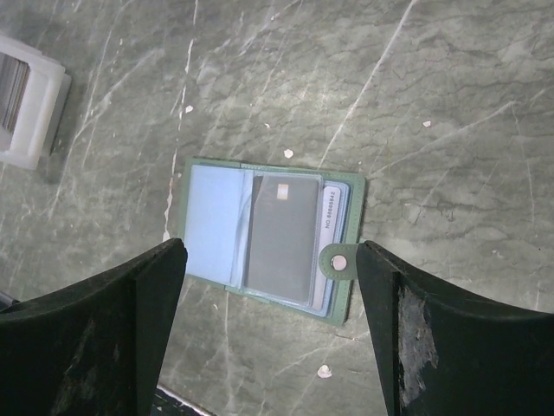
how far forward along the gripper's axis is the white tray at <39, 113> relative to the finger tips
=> Approximately 22.2 cm.
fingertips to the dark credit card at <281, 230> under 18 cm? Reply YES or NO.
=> YES.
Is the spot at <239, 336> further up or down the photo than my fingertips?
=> In the photo, the spot at <239, 336> appears further down.
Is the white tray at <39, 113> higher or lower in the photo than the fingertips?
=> In the photo, the white tray at <39, 113> appears higher than the fingertips.
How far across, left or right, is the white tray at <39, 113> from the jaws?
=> Should be 25.9 cm left.
